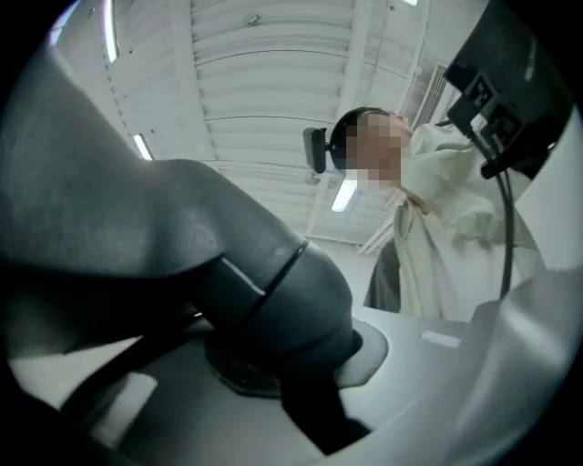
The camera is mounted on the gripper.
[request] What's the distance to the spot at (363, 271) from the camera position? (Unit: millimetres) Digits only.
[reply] 2666
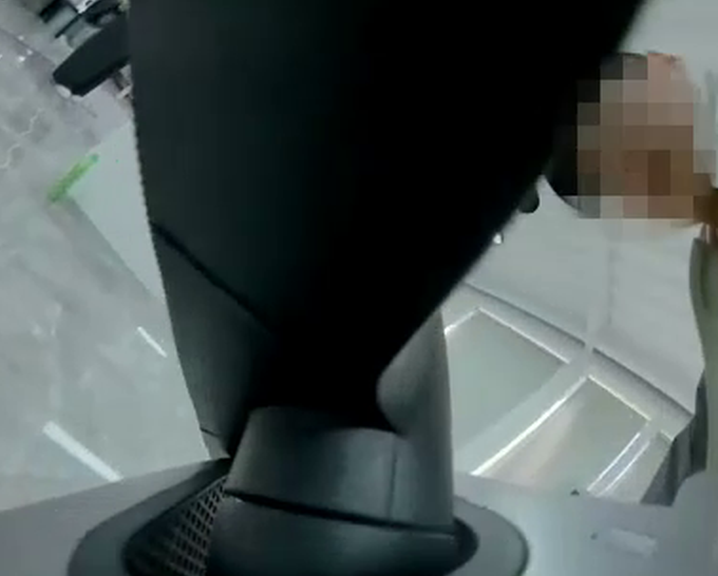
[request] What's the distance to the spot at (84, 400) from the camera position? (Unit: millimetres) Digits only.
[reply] 434
